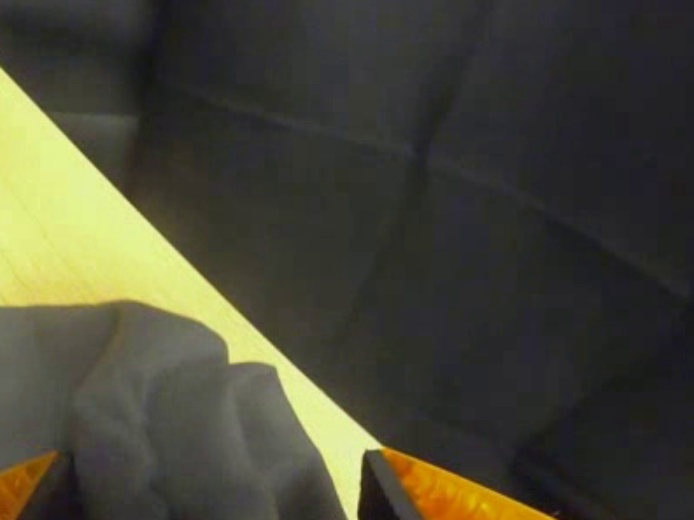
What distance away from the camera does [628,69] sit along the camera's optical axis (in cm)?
34.2

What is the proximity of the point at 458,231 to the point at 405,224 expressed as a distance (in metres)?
0.046

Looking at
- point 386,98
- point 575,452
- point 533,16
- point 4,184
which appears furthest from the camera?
point 575,452

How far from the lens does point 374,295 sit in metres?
0.530

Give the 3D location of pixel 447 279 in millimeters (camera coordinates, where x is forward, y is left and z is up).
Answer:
(499, -91, -20)

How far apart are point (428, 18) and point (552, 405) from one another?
1.398 ft

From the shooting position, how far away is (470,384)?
0.561m

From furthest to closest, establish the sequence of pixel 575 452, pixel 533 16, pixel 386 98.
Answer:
pixel 575 452 → pixel 386 98 → pixel 533 16

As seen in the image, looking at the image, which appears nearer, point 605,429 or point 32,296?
point 32,296

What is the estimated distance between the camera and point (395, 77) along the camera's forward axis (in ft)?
1.308

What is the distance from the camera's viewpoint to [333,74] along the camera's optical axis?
40.6cm

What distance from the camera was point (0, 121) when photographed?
0.251 m

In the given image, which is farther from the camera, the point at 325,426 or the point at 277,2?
the point at 277,2

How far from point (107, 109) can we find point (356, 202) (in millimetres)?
254

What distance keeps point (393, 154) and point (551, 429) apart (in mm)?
367

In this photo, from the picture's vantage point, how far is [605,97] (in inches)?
14.23

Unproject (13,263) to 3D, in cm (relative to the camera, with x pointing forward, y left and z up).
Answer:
(19.3, 13.0, -0.3)

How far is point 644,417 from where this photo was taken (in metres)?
0.476

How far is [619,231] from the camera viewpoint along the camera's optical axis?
1.365 feet

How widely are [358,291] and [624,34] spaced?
344mm

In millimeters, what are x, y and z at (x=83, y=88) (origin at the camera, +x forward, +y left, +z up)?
(449, 235, 179)

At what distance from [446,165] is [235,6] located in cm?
21.6

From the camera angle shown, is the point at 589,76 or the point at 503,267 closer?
the point at 589,76
